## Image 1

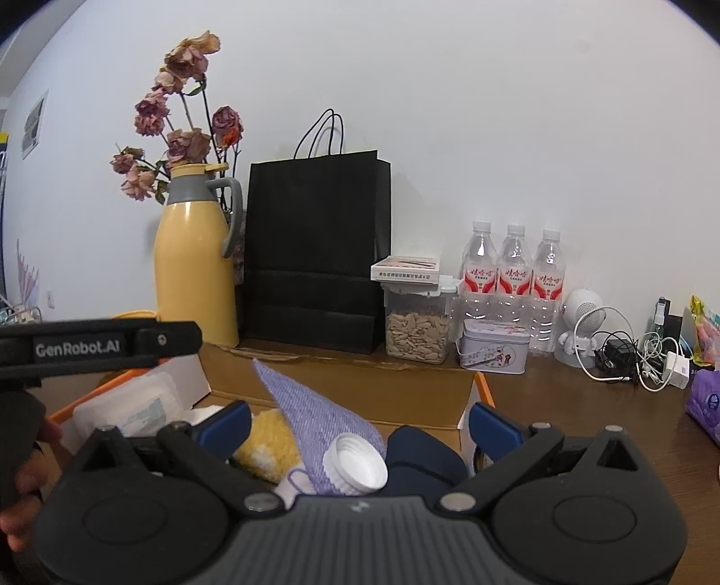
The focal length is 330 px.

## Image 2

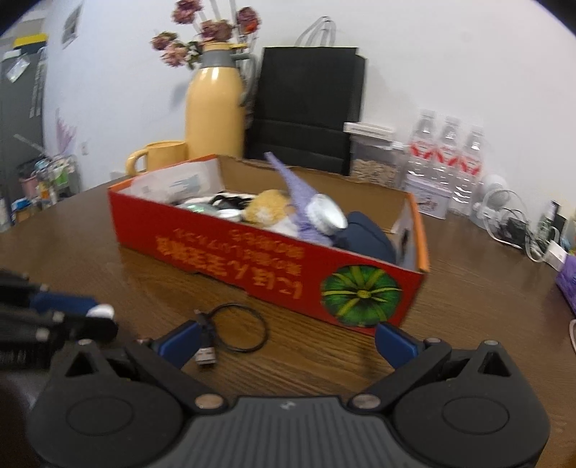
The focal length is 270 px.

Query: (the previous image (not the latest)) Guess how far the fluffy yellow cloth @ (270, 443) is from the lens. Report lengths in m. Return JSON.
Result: {"result_m": 0.231}
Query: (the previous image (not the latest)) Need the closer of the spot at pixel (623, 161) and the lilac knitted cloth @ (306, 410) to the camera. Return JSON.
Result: {"result": "lilac knitted cloth @ (306, 410)"}
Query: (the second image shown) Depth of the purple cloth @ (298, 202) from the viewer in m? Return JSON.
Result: {"result_m": 0.254}
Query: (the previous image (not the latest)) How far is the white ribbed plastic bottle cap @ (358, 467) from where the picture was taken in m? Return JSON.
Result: {"result_m": 0.184}
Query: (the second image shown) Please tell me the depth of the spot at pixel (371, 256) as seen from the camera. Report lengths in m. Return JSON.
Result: {"result_m": 0.227}
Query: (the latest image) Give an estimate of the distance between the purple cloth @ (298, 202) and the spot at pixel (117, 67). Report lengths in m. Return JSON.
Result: {"result_m": 1.349}
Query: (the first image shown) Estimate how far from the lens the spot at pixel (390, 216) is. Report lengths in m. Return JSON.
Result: {"result_m": 0.572}
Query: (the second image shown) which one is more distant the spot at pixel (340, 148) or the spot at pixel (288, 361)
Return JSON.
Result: {"result": "spot at pixel (340, 148)"}
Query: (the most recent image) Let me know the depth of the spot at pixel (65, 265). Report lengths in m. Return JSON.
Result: {"result_m": 0.235}
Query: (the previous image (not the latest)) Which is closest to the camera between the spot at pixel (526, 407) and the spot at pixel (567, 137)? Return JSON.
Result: {"result": "spot at pixel (526, 407)"}
